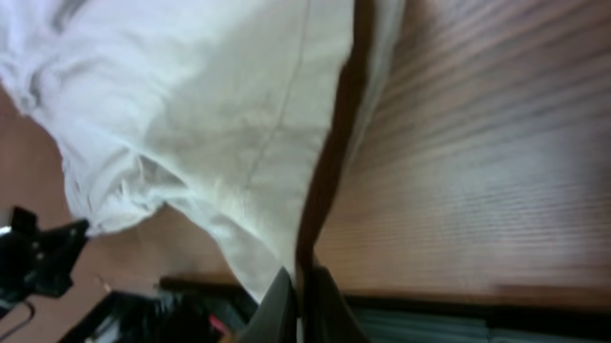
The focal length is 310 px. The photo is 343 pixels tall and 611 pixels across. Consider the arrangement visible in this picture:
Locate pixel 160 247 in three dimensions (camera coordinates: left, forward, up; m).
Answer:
(0.230, 0.501, -0.125)

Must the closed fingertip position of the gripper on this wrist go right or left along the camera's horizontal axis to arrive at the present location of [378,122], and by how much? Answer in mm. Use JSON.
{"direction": "right", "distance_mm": 50}

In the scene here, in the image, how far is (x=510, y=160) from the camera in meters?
0.18

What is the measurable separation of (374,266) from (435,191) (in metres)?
0.10

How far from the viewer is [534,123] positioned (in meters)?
0.16

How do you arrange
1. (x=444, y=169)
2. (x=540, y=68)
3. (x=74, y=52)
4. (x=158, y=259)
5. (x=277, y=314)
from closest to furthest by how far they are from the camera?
(x=277, y=314) < (x=540, y=68) < (x=444, y=169) < (x=74, y=52) < (x=158, y=259)

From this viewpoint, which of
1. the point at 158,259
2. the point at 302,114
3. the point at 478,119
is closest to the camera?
the point at 478,119

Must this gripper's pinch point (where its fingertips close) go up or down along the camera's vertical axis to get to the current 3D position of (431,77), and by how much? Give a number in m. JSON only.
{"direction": "up", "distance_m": 0.088}

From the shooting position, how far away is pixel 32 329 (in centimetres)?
74.8

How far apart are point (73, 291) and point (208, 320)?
59.4cm

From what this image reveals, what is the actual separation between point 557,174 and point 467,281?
4.21 inches

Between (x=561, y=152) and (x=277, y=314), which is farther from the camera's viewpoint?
(x=561, y=152)

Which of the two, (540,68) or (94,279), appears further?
(94,279)

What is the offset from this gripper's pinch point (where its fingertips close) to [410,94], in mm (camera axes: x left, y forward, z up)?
(-66, 92, 81)

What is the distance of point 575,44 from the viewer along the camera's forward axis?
0.14 meters

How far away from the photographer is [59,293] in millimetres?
421

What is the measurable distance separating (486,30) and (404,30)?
40 mm

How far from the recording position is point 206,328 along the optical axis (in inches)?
17.91

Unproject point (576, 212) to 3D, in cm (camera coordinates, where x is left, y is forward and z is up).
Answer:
(-15.5, 17.4, -2.4)

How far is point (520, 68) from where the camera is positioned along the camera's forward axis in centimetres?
15.4

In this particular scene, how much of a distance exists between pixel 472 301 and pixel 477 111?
14.2cm

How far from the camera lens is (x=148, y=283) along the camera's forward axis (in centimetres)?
63.9

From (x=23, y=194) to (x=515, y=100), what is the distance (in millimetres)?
981

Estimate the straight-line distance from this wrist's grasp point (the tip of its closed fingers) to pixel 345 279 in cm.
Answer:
22.9

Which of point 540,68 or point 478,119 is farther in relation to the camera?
point 478,119

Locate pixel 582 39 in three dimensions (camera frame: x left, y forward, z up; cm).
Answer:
(-12.5, 13.8, 5.9)

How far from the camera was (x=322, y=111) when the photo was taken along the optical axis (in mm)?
218
